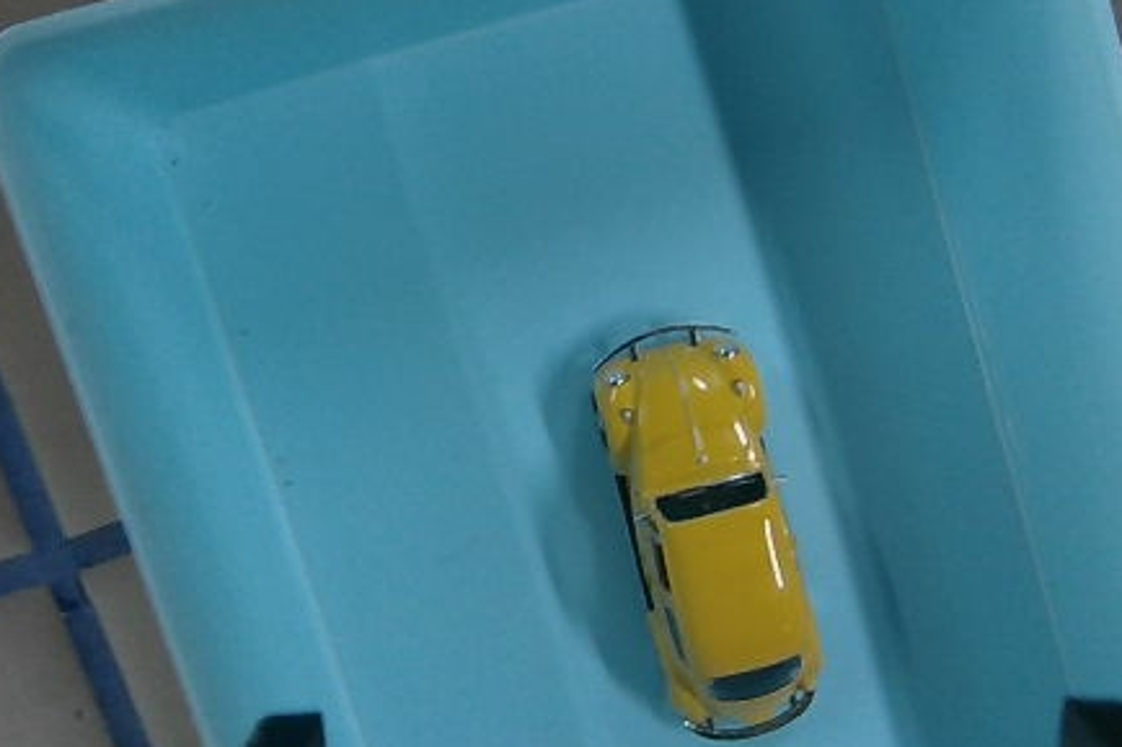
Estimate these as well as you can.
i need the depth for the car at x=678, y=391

About 333 millimetres.

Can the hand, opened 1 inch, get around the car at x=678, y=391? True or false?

False.

